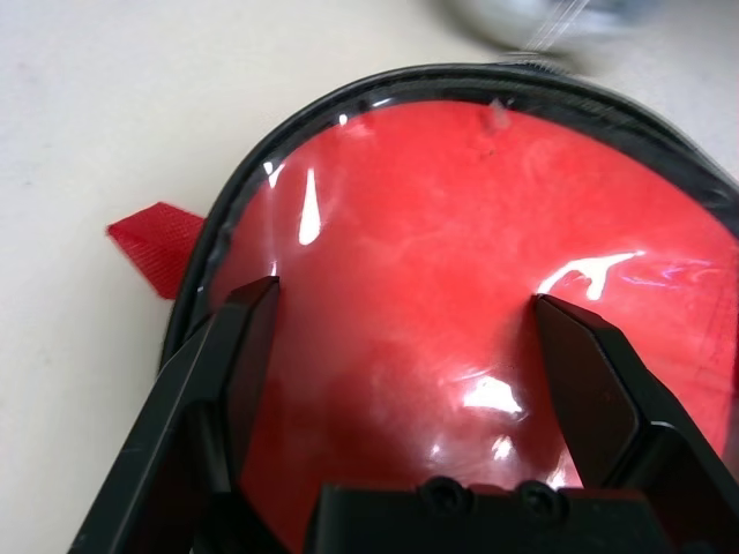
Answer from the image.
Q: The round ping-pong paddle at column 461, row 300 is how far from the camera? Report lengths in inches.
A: 5.1 inches
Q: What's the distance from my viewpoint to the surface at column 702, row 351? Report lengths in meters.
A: 0.128 meters
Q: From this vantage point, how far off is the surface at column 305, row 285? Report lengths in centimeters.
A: 12.8 centimeters
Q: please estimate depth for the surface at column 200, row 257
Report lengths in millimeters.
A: 123 millimeters
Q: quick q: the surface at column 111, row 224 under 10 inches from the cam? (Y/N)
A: Y
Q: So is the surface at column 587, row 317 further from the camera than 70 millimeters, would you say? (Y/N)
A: Y
